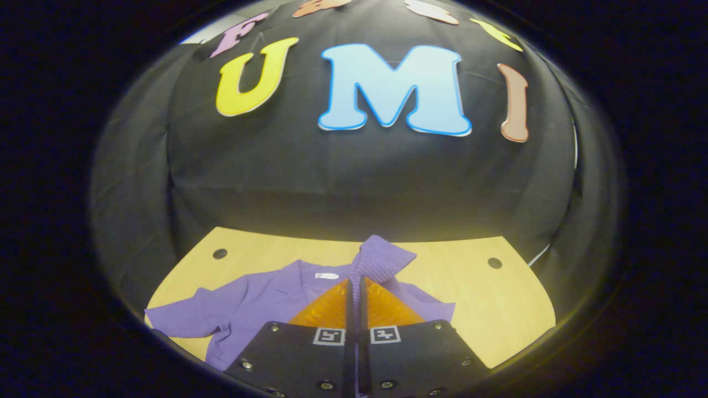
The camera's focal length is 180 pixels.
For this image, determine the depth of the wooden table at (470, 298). approximately 283 mm
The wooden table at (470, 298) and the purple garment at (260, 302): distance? approximately 461 mm
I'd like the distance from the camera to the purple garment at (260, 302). approximately 281 mm
